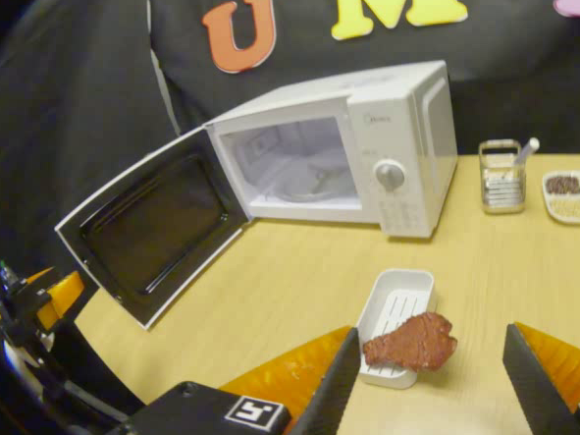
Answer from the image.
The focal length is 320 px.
Question: For pixel (327, 189) and the white tray at (397, 307), which is farther from the camera? Use a full sentence.
Answer: Of pixel (327, 189) and the white tray at (397, 307), the one farther from the camera is pixel (327, 189).

Question: Say the depth of pixel (534, 99). Report lengths in inches. Use a full sentence.
Answer: The camera sees pixel (534, 99) at a depth of 20.5 inches.

Question: Depth check: which is nearer the camera, pixel (250, 143) or pixel (360, 259)? Use a full sentence.
Answer: Between pixel (250, 143) and pixel (360, 259), the one more in the foreground is pixel (360, 259).

Question: pixel (529, 76) further from lens than pixel (389, 144)
Yes or no?
Answer: Yes.

Question: Estimate how far from the lens pixel (536, 95) is. Report lengths in inches. Use a full sentence.
Answer: The camera depth at pixel (536, 95) is 20.1 inches.

Question: Please determine how far apart the white tray at (397, 307) and pixel (360, 259) are. Report lengths in inches. Use a full sentence.
Answer: In the real scene, the white tray at (397, 307) and pixel (360, 259) are separated by 5.2 inches, point to point.

